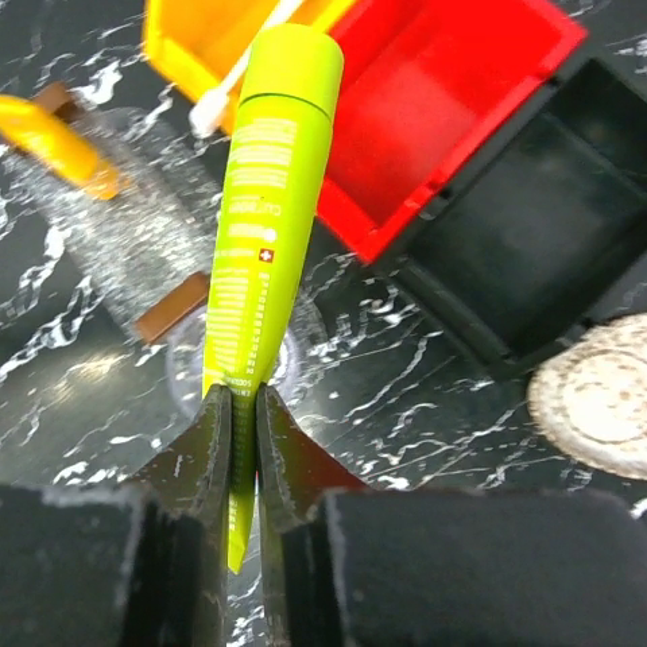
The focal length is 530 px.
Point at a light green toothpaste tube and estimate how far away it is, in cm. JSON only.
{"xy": [282, 135], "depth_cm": 14.3}
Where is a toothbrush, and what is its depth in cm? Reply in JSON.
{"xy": [208, 113], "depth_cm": 37.4}
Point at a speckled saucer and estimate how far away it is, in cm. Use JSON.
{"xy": [603, 398], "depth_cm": 36.8}
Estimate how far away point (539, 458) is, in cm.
38.1
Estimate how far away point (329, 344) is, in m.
0.410
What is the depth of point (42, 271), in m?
0.456
